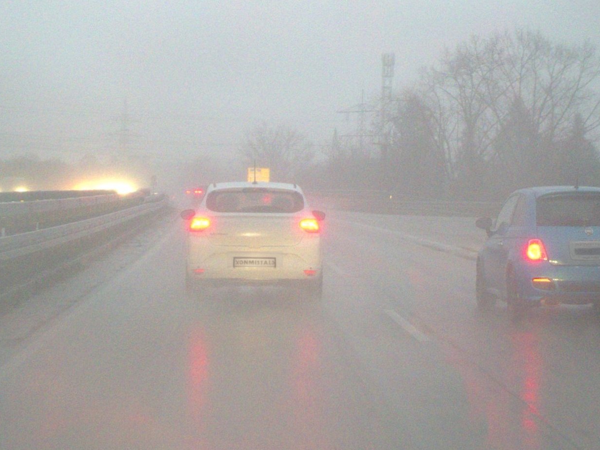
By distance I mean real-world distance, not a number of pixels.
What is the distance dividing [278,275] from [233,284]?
552 mm

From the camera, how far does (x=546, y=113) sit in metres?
17.0

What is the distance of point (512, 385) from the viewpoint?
55.5 ft

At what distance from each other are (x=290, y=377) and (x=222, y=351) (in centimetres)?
85

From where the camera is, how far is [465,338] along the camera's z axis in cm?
1705

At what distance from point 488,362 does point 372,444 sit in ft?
24.5

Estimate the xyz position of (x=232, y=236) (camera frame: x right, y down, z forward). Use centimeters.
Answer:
(-80, 13, 1969)

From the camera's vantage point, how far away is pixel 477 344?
56.0 feet

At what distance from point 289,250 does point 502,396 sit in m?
3.64

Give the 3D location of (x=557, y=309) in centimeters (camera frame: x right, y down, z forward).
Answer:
(261, 85, 1703)

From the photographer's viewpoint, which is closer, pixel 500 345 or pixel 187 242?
pixel 500 345

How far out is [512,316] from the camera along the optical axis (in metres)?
17.0

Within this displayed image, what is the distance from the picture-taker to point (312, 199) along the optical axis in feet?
64.8

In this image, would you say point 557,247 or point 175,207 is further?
point 175,207

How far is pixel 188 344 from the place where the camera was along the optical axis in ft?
64.2

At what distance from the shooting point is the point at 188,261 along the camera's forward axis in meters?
19.6

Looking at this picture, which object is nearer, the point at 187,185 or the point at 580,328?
the point at 580,328

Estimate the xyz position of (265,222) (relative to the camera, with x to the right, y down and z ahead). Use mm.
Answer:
(-401, -33, 19654)

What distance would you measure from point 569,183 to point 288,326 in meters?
4.16

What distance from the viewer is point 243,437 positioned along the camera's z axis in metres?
19.5

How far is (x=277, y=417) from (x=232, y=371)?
74cm
